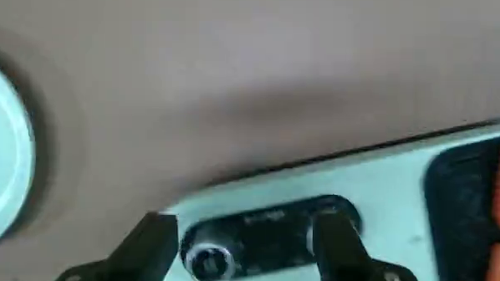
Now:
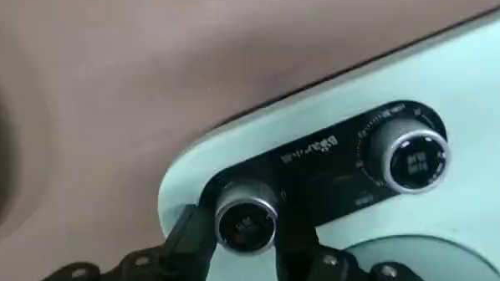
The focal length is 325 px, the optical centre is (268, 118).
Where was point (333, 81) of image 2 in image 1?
[291, 171]
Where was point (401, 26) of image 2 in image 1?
[353, 134]
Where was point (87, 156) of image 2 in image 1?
[101, 186]
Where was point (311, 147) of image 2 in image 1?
[266, 216]
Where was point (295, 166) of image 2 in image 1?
[253, 227]
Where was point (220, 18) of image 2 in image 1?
[223, 105]
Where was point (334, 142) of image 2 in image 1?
[282, 216]
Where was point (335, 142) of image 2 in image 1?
[283, 216]
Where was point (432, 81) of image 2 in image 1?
[357, 185]
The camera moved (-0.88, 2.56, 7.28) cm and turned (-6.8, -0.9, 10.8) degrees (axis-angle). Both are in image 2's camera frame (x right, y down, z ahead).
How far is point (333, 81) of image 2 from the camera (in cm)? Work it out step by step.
Match in image 1: (291, 171)
Lens distortion: small
Corrected for the turn = (291, 171) rotated by (6.8, 0.9, -10.8) degrees = (302, 127)
Disparity in y = 127 − 81 = 46 px
Pixels from centre = 127 − 118 = 9 px
Depth = (focal length × move down − pixels from centre × move ahead) / disparity = (325 × 2.56 − 9 × 7.28) / 46 = (832 − 65.52) / 46 = 766.48 / 46 = 16.7 cm
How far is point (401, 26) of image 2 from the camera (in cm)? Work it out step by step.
Match in image 1: (353, 134)
Lens distortion: small
Corrected for the turn = (353, 134) rotated by (6.8, 0.9, -10.8) degrees = (357, 79)
Disparity in y = 79 − 26 = 53 px
Pixels from centre = 79 − 118 = -39 px
Depth = (focal length × move down − pixels from centre × move ahead) / disparity = (325 × 2.56 − (-39) × 7.28) / 53 = (832 − (-283.92)) / 53 = 1115.92 / 53 = 21.1 cm
